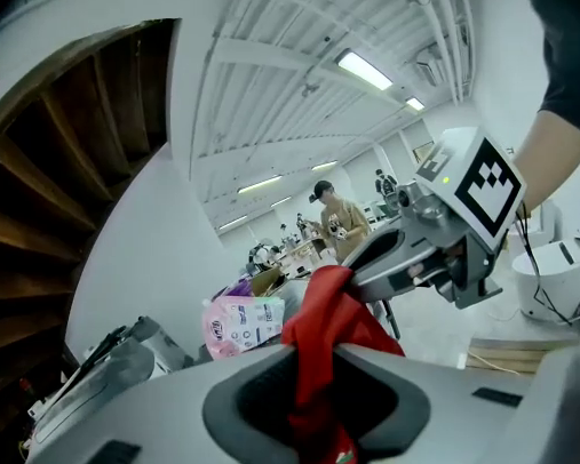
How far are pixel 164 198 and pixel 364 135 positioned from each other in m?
4.692

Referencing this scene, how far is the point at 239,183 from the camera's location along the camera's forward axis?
3.910 meters

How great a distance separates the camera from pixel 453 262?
0.103 m

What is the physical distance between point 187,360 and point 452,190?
1.571m

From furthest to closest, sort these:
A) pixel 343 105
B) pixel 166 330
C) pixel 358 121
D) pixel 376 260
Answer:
1. pixel 358 121
2. pixel 343 105
3. pixel 166 330
4. pixel 376 260

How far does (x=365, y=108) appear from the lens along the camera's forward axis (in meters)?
2.894

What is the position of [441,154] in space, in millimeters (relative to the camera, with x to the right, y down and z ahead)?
(126, -72, 112)

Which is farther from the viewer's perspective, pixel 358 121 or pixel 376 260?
pixel 358 121

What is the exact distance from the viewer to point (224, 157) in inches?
102.49

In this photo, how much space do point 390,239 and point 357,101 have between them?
11.510ft

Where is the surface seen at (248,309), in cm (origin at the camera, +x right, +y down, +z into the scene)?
(-13.2, 23.6, 49.7)

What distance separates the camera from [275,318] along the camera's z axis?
49.0 centimetres

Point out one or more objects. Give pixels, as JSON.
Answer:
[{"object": "red cloth", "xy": [327, 324]}]

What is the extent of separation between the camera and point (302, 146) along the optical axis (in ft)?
11.843

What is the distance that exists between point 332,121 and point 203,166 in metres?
2.447

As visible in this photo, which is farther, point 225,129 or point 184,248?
point 225,129

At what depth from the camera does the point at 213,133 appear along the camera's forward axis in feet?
6.462

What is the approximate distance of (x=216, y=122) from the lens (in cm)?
183.8
